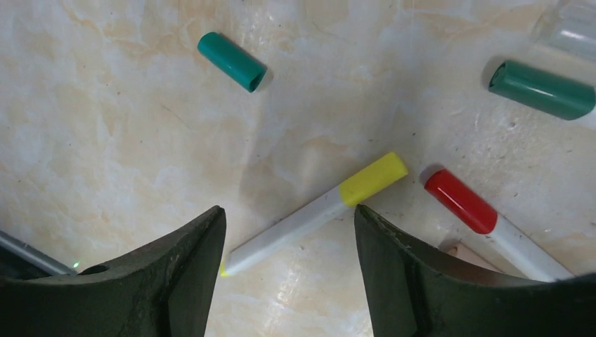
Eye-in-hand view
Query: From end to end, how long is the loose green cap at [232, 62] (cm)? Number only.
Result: 3.5
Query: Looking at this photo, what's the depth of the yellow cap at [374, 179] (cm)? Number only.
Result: 13.7
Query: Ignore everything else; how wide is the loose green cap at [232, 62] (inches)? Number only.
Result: 0.5
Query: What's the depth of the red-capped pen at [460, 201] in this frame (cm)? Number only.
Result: 12.7
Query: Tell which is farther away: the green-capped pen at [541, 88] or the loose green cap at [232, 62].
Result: loose green cap
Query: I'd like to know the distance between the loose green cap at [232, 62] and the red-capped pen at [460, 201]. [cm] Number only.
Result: 11.5
